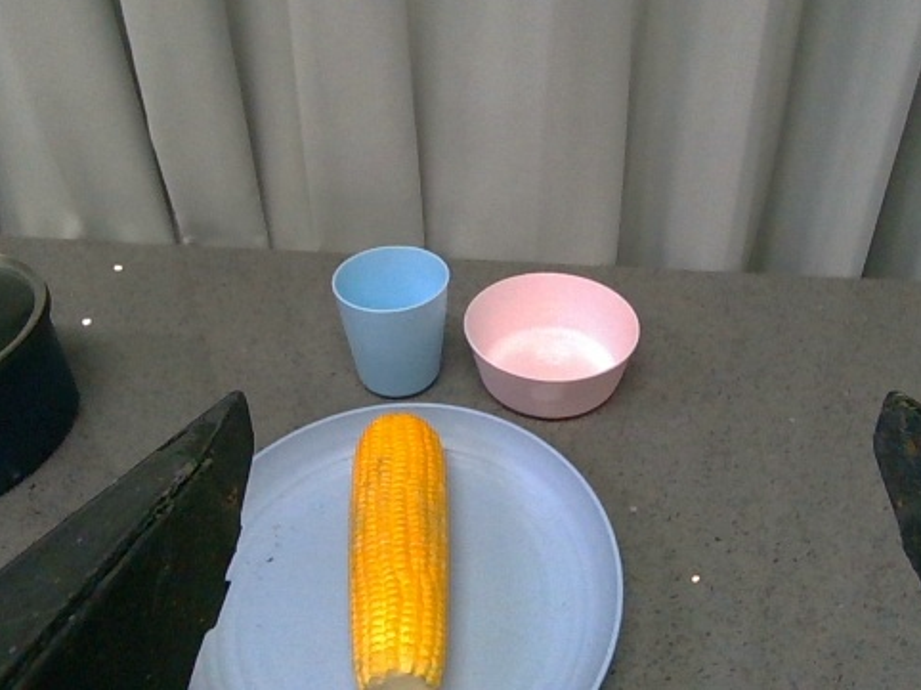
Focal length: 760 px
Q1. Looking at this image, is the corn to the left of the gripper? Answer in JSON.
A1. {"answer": true}

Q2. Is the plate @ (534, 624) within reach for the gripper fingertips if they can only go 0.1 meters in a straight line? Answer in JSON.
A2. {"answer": false}

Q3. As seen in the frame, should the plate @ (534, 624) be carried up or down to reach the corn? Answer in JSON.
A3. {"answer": "up"}

